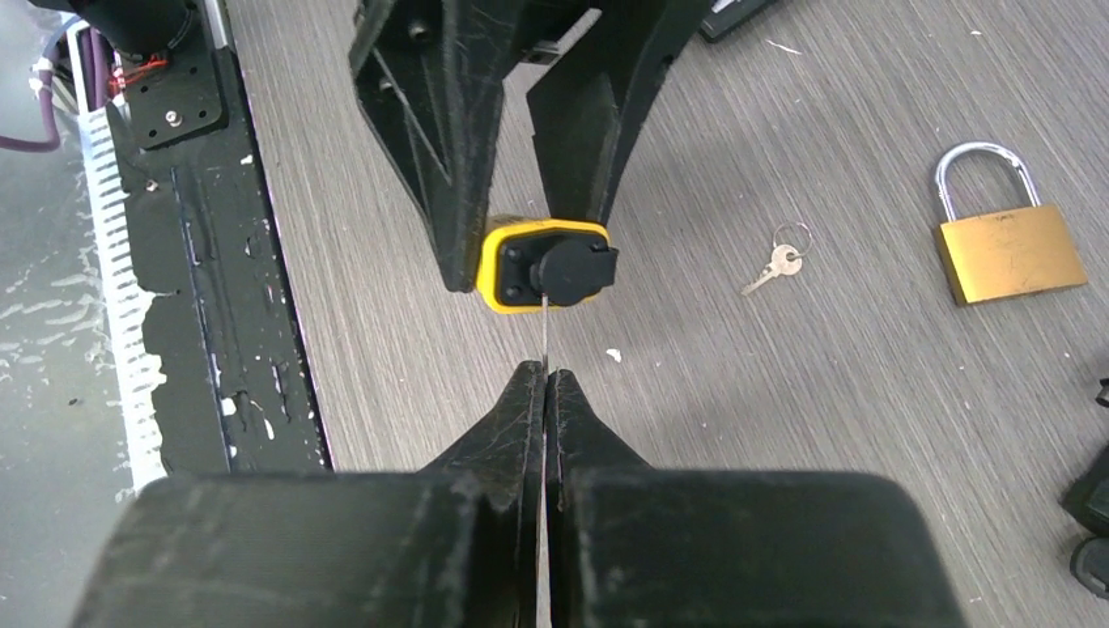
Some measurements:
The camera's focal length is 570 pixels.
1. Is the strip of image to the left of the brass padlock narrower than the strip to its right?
No.
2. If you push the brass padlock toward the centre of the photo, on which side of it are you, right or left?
Right.
